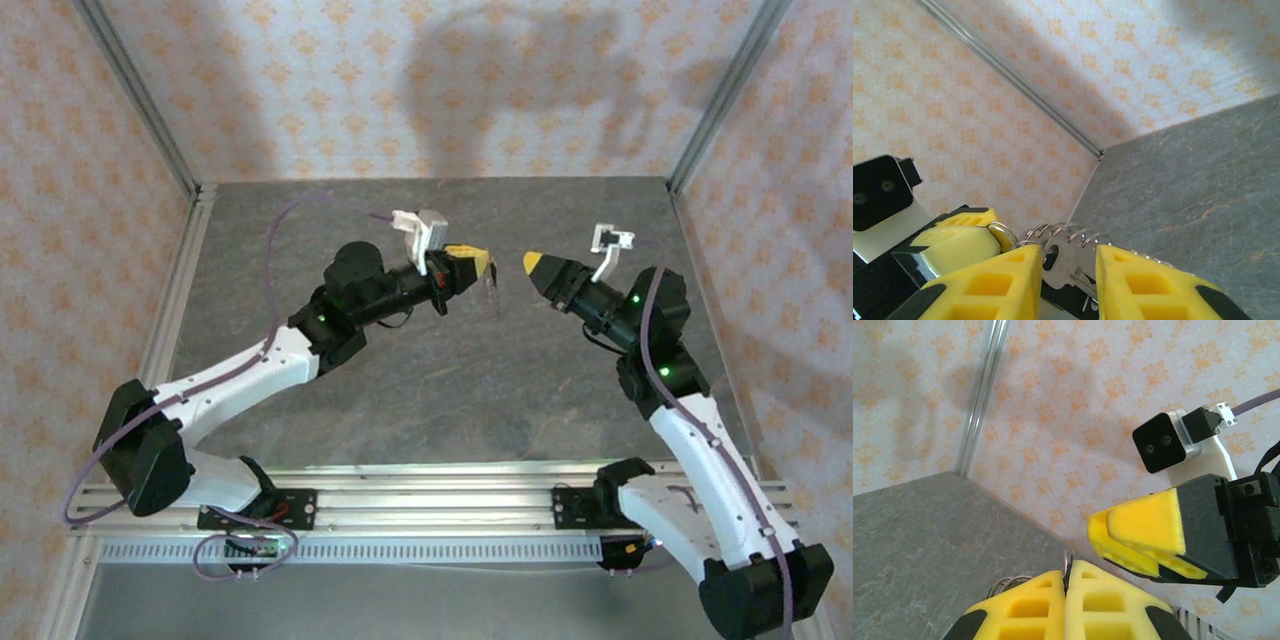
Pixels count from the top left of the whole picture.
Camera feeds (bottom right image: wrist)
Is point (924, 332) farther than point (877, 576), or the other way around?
point (924, 332)

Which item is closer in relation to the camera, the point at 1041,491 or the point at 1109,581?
the point at 1109,581

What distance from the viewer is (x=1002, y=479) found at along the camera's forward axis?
0.792m

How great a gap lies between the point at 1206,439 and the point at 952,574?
1.565 ft

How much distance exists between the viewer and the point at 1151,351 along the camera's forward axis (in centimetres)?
55.0

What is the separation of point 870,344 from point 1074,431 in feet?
1.433

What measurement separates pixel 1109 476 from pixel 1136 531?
0.523m

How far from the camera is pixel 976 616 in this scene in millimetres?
62

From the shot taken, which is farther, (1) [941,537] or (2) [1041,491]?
(2) [1041,491]

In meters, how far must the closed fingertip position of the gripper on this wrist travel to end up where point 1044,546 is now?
0.581

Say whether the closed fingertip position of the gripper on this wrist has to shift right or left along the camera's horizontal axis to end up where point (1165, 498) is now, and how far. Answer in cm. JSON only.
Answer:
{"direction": "right", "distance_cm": 5.2}

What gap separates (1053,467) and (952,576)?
0.360 metres

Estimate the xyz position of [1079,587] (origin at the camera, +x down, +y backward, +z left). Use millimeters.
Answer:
(31, -75, -4)

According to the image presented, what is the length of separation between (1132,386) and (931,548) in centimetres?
54.4

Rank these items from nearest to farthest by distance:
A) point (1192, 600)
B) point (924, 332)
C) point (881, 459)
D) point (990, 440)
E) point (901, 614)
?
point (901, 614) < point (924, 332) < point (881, 459) < point (1192, 600) < point (990, 440)

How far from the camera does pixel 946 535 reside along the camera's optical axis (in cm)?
56.7

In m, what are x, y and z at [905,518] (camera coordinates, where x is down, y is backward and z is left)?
(0.082, -0.565, 0.343)

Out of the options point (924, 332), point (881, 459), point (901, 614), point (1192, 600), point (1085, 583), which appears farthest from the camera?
point (1192, 600)

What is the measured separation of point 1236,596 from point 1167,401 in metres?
0.467

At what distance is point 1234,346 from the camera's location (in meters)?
0.491

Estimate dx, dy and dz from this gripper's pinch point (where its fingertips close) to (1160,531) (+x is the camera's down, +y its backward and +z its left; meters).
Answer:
(-0.009, -0.039, -0.048)

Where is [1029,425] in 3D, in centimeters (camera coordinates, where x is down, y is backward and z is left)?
(-14.9, -71.1, 9.3)

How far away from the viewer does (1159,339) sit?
538 millimetres

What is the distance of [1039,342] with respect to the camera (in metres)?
0.642

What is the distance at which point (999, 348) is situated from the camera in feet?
2.236

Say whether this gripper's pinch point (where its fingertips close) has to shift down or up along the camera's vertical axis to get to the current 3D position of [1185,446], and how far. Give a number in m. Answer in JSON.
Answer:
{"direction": "up", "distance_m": 0.060}

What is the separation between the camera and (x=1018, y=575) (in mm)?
545
